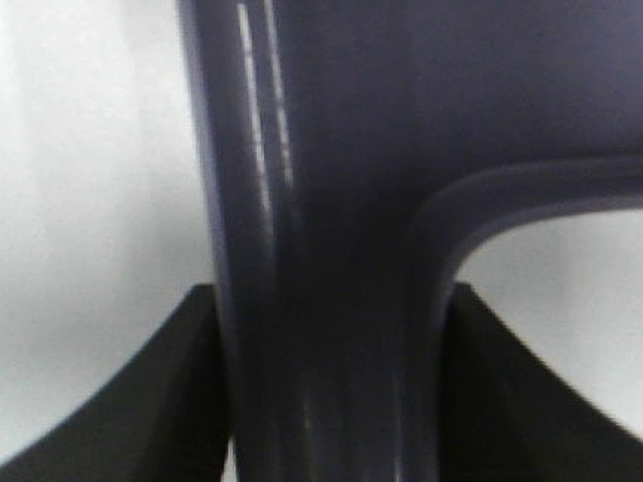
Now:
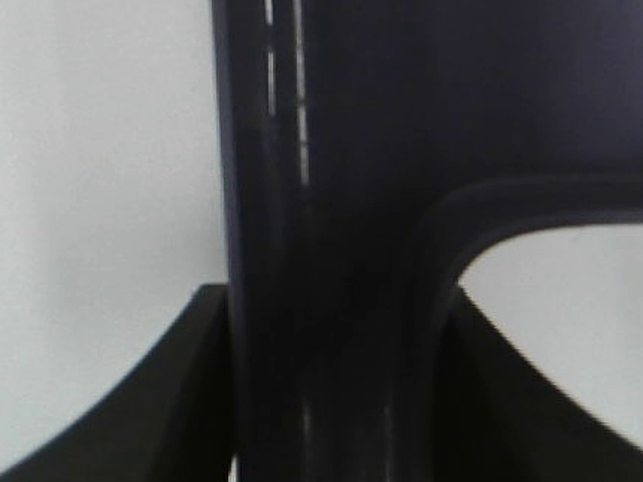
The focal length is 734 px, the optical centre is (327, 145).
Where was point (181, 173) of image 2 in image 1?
[78, 184]
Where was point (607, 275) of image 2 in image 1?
out of view
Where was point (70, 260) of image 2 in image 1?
out of view
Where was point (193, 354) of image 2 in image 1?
on the gripper
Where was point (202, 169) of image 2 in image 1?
[112, 176]
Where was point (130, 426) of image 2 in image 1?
on the gripper
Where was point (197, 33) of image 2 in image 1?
out of view
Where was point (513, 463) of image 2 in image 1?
on the gripper
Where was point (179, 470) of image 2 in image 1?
on the gripper
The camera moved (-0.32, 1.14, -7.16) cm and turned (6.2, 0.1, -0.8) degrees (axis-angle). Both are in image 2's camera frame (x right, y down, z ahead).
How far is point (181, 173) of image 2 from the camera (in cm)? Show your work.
In image 1: (78, 184)
Lens distortion: small
Corrected for the turn = (78, 184) rotated by (-6.2, -0.1, 0.8) degrees = (73, 261)
Parallax in x = 73 - 181 = -108 px
Pixels from centre = 73 - 327 = -254 px
Depth = (focal length * move right - pixels from centre * move ahead) / parallax = (734 * (-0.32) - (-254) * (-7.16)) / (-108) = (-234.88 - 1818.64) / (-108) = -2053.52 / (-108) = 19.0 cm
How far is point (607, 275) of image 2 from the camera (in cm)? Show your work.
In image 1: out of view, so can't triangulate
Depth by eye ≈ 19.6 cm
